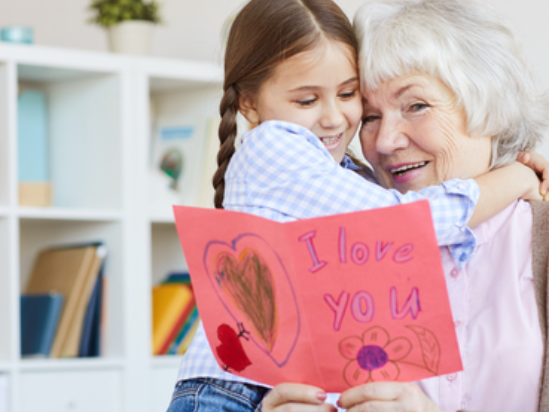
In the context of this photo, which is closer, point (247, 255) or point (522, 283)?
point (247, 255)

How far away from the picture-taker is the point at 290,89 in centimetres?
139

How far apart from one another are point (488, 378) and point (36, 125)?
2.45 metres

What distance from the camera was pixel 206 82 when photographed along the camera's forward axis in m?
3.49

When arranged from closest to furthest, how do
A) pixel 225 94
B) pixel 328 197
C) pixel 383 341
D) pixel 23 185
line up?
pixel 383 341, pixel 328 197, pixel 225 94, pixel 23 185

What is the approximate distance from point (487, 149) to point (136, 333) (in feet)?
6.73

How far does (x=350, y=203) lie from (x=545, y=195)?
35 cm

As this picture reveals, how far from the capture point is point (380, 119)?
1437 millimetres

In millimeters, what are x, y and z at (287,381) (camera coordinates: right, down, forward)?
(13, 173, 1044)

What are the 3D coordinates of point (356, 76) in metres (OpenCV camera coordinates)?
(0.11, -0.17, 1.43)

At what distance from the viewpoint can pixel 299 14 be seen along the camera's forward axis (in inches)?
54.5

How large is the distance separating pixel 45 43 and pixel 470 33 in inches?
120

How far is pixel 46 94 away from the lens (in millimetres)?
3510

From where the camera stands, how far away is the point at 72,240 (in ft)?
11.2

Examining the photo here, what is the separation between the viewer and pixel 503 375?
4.16ft

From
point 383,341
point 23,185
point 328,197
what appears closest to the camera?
point 383,341

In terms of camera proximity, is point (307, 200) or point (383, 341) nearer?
point (383, 341)

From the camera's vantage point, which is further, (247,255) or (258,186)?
(258,186)

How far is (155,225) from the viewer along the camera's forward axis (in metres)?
3.62

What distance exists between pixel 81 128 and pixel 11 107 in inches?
12.5

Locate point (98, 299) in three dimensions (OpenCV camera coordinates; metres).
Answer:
(-0.54, 0.29, 3.31)

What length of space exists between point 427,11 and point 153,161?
232 centimetres

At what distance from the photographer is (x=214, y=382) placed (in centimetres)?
122
